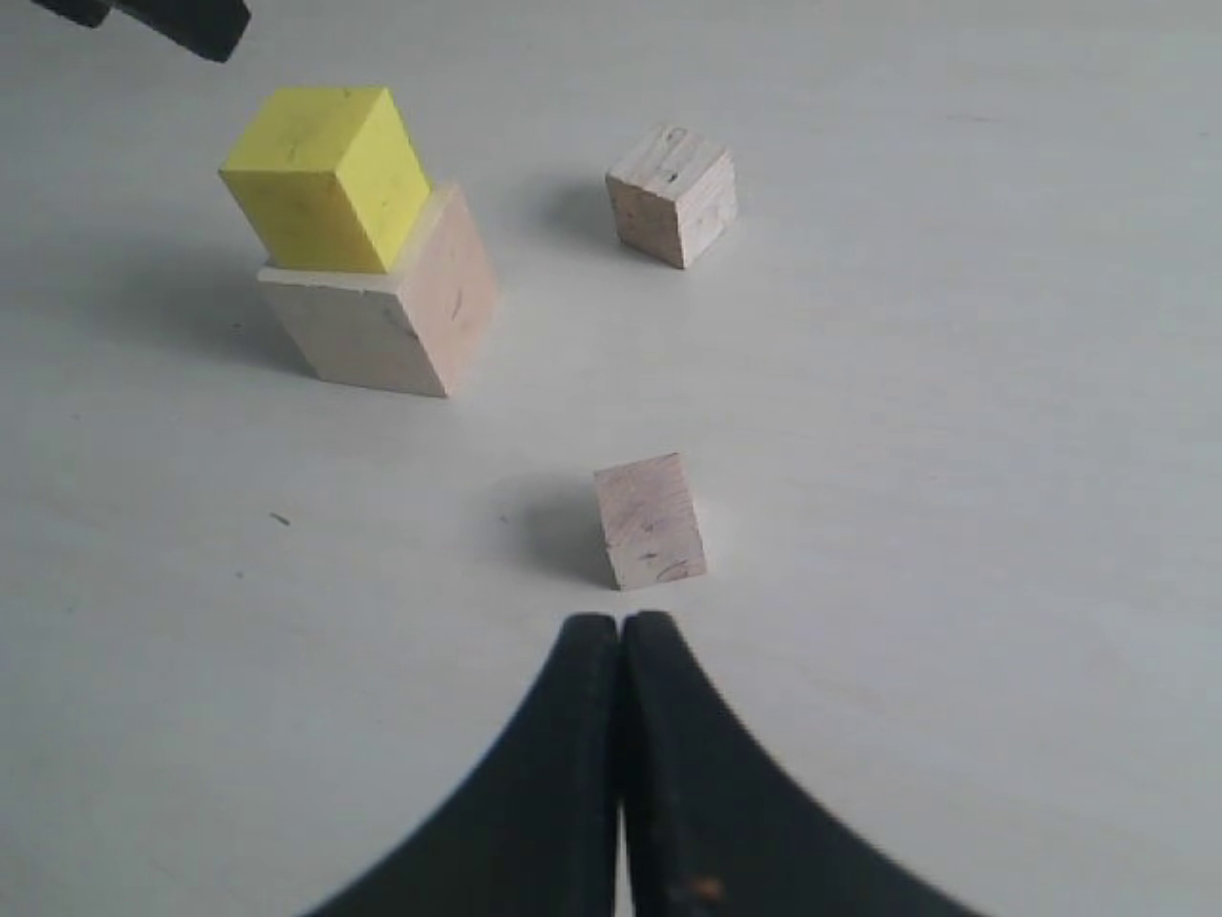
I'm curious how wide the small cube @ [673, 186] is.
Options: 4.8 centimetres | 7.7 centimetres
7.7 centimetres
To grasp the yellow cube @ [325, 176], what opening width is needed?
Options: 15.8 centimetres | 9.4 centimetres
9.4 centimetres
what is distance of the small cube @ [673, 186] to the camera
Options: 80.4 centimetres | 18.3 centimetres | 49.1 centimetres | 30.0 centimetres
49.1 centimetres
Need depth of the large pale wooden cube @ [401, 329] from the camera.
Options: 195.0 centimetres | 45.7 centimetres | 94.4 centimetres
45.7 centimetres
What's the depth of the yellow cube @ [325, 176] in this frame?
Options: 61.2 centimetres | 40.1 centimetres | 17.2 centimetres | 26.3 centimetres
40.1 centimetres
